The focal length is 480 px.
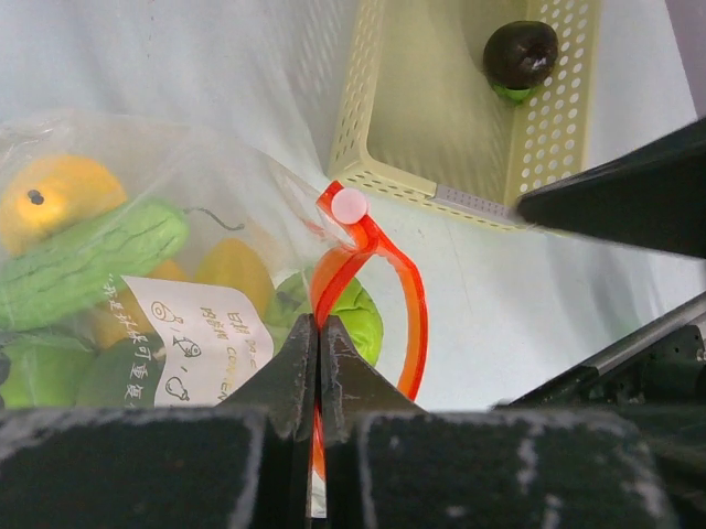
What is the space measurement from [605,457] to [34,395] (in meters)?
0.267

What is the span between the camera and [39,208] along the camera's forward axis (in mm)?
259

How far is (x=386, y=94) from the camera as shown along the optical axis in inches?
16.80

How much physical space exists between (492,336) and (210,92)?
332 mm

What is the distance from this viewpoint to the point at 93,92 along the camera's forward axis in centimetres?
32.4

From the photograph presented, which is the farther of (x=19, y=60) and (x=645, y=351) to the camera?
(x=645, y=351)

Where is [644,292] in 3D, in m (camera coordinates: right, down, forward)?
(0.335, 0.032, 0.561)

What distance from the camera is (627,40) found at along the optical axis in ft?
1.912

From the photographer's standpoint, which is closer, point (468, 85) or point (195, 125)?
point (195, 125)

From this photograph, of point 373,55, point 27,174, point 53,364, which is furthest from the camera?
point 373,55

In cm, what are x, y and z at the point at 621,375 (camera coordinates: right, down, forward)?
(28.7, 11.9, 52.1)

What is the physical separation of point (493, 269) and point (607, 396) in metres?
0.192

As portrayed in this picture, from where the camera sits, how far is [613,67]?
1.863ft

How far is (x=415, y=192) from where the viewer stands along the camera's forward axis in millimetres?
372

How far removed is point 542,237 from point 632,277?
0.141 meters

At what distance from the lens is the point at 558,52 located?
1.501 ft

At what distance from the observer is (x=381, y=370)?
1.335ft

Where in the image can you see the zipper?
(421, 320)
